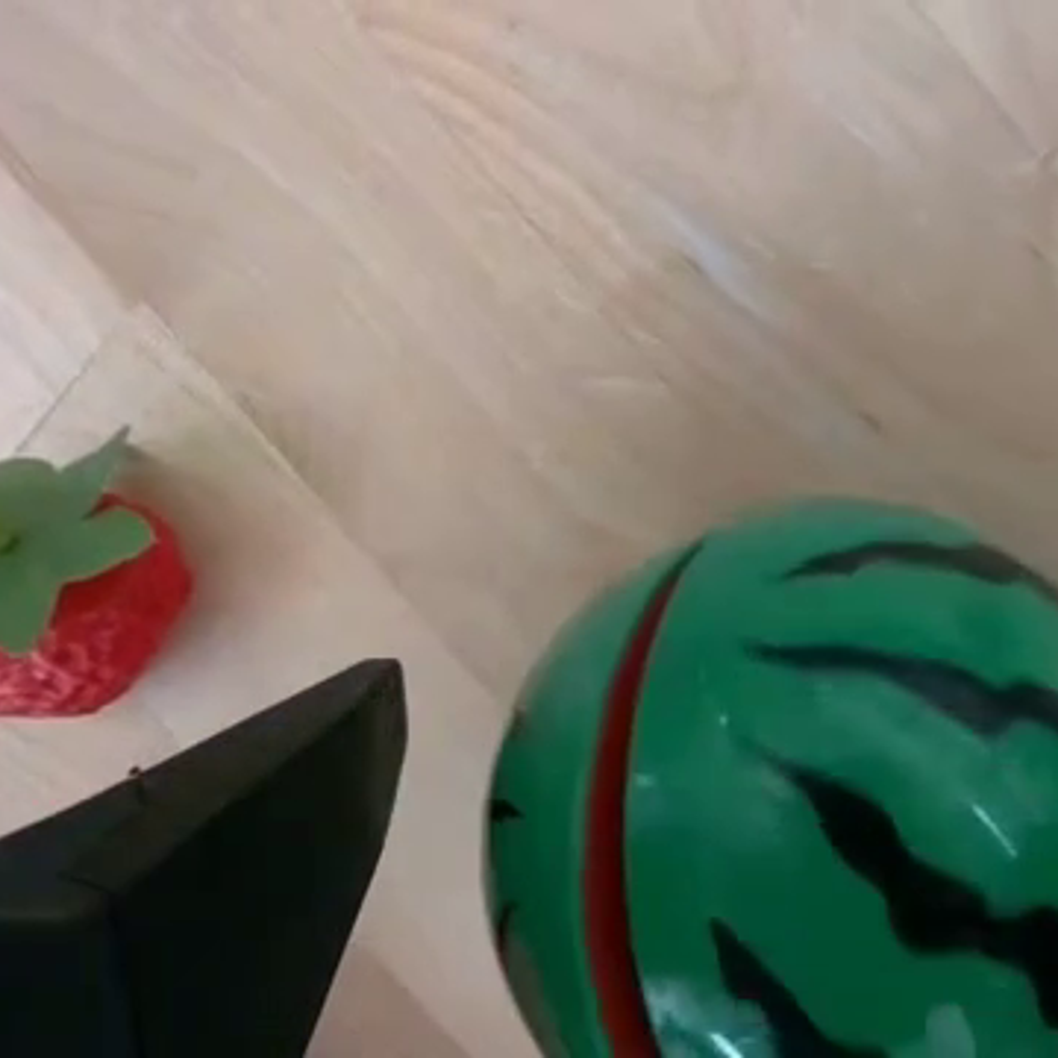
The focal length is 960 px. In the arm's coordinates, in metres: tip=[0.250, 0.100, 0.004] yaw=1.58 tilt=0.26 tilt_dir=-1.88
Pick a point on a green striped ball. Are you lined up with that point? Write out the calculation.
Green striped ball: at (836, 794)
Where the gripper would land: (738, 697)
Gap right in the image ~ 0.012 m
Gap up in the image ~ 0.012 m, after correcting for the viewing angle (in raw pixels, the point is below the landing spot)
Image right, in the arm's axes = (cos(yaw), sin(yaw)) = (cos(1.58), sin(1.58)) = (-0.009, 1.000)
Image up, in the arm's axes = (-sin(yaw), cos(yaw)) = (-1.000, -0.009)
Move = gap right * image right + gap up * image up = 0.012 * (-0.009, 1.000) + 0.012 * (-1.000, -0.009) = (-0.012, 0.012) m
Target = tip + move = (0.250, 0.100) + (-0.012, 0.012) = (0.238, 0.112) m
Distance to move = sqrt((-0.012)**2 + 0.012**2) = 0.017 m
Lined up (within 0.02 m)? 0.017 < 0.02, so yes
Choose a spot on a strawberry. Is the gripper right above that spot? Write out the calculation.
Strawberry: at (13, 601)
Where the gripper would land: (738, 697)
Gap right in the image ~ -0.082 m
Gap up in the image ~ 0.010 m
Image right, in the arm's axes = (cos(yaw), sin(yaw)) = (cos(1.58), sin(1.58)) = (-0.009, 1.000)
Image up, in the arm's axes = (-sin(yaw), cos(yaw)) = (-1.000, -0.009)
Move = gap right * image right + gap up * image up = -0.082 * (-0.009, 1.000) + 0.010 * (-1.000, -0.009) = (-0.009, -0.082) m
Target = tip + move = (0.250, 0.100) + (-0.009, -0.082) = (0.241, 0.018) m
Distance to move = sqrt((-0.009)**2 + (-0.082)**2) = 0.082 m
Lined up (within 0.02 m)? 0.082 >= 0.02, so no
